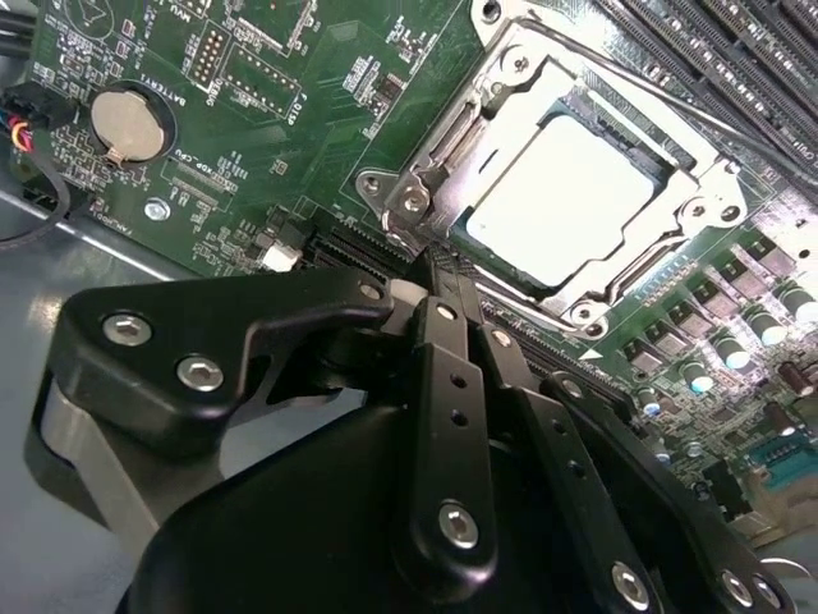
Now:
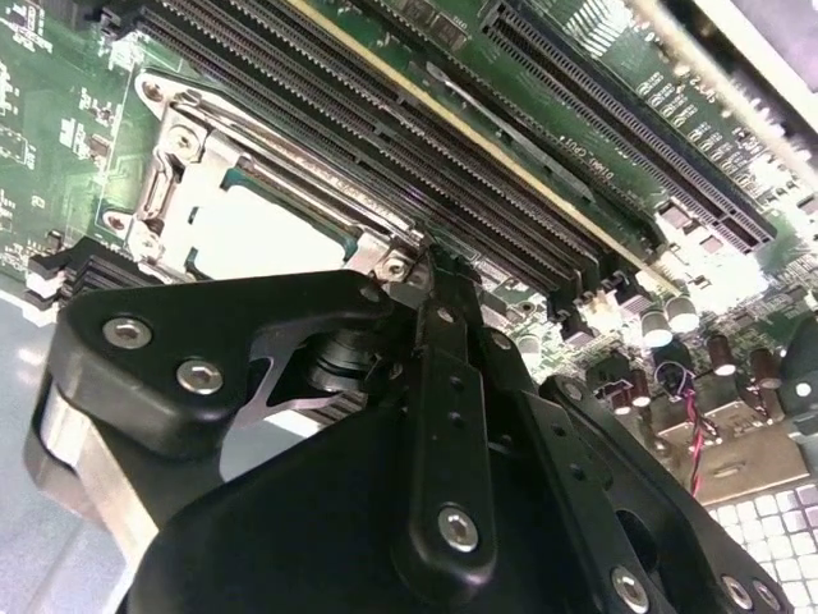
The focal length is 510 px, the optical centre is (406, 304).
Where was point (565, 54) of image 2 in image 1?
out of view
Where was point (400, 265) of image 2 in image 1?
[705, 205]
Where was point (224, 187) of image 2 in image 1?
[542, 121]
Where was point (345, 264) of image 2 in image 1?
[646, 207]
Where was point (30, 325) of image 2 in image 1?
hidden
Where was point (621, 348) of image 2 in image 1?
out of view
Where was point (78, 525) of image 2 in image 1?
hidden
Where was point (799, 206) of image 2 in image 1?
out of view
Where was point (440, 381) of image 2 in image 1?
on the gripper
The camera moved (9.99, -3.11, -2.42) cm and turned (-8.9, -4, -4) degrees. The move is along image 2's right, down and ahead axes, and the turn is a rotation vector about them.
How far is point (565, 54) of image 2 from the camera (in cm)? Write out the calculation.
Same point in image 1: out of view, so can't triangulate
Depth ≈ 10.2 cm
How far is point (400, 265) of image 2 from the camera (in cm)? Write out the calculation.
Same point in image 1: (705, 205)
Lens distortion: small
With the camera's turn undone = (705, 205) rotated by (8.9, 4, 4) degrees = (779, 138)
Shift in x = 779 - 400 = 379 px
Pixels from centre = 779 - 406 = 373 px
Depth = (focal length × move right - pixels from centre × move ahead) / shift = (510 × 9.99 - 373 × (-2.42)) / 379 = (5094.9 - (-902.66)) / 379 = 5997.56 / 379 = 15.8 cm
